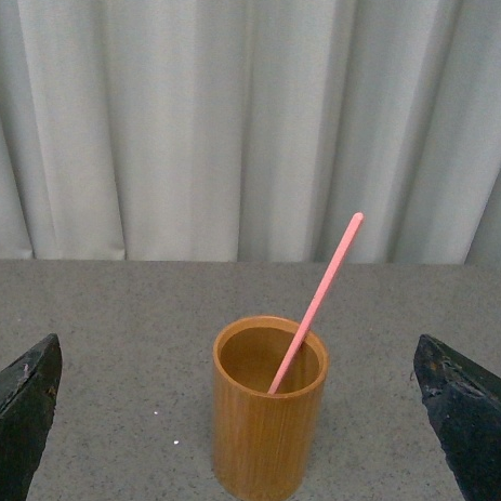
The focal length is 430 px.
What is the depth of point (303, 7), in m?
0.495
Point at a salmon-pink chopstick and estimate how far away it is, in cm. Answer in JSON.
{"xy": [358, 216], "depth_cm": 31.0}
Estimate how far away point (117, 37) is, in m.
0.526
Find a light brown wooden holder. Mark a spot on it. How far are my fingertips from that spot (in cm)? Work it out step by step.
Where the fingertips would meet: pixel (227, 345), depth ≈ 10.0 cm
Light brown wooden holder: pixel (262, 430), depth ≈ 29.6 cm
Ahead = object depth - fingertip depth = 29.6 - 10.0 = 19.6 cm
Right of the fingertips ≈ 3.9 cm
Down from the fingertips ≈ 10.3 cm
Straight-line distance = √(ahead² + right² + down²) = √(19.6² + 3.9² + 10.3²) = 22.5 cm
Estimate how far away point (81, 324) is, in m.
0.536
